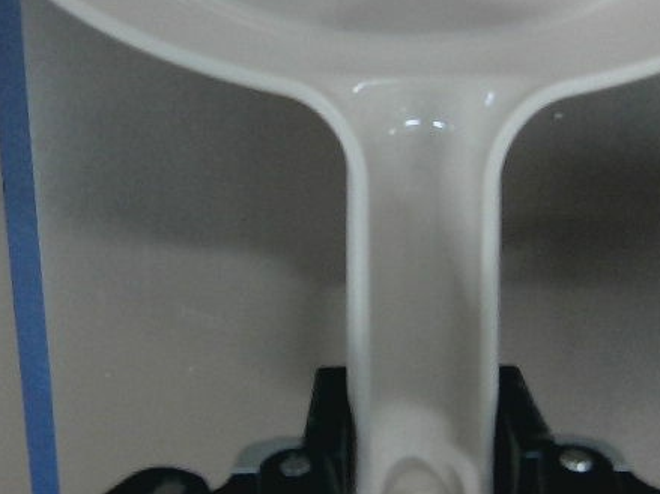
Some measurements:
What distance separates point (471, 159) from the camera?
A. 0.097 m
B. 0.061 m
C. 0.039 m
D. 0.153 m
D
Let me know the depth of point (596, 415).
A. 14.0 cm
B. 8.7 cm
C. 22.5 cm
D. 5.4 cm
C
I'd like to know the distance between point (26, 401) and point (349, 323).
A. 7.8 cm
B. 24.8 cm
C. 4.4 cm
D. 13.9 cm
D
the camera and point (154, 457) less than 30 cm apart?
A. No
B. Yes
B
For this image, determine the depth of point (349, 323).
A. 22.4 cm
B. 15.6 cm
B
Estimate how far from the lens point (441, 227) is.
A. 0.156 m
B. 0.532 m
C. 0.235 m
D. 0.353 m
A
